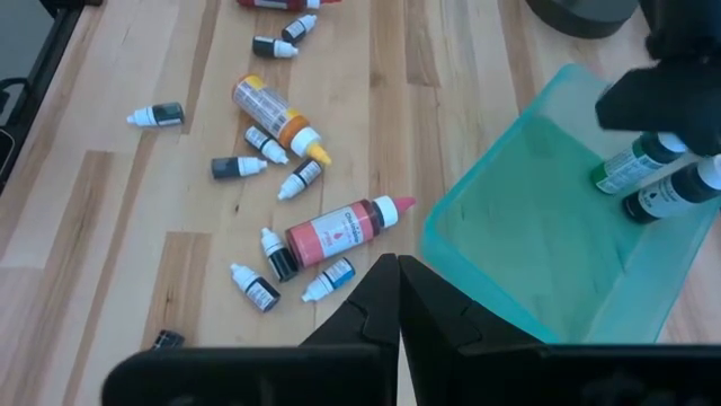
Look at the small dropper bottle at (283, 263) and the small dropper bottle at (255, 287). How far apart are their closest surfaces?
1.0cm
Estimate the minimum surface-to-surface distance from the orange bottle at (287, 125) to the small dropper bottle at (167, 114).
4.9cm
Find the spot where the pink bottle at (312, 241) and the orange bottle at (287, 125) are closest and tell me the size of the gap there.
5.1cm
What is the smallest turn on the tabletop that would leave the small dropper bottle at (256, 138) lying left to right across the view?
35 degrees
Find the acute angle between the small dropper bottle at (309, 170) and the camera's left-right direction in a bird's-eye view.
51 degrees
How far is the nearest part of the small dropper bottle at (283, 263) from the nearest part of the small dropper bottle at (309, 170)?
3.0cm
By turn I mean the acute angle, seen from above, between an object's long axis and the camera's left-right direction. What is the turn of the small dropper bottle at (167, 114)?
18 degrees
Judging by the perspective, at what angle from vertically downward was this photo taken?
24 degrees
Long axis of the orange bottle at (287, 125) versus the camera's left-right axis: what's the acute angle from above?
41 degrees
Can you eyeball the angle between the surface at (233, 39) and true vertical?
90 degrees
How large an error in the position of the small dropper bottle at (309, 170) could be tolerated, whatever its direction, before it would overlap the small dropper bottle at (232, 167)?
2.5cm
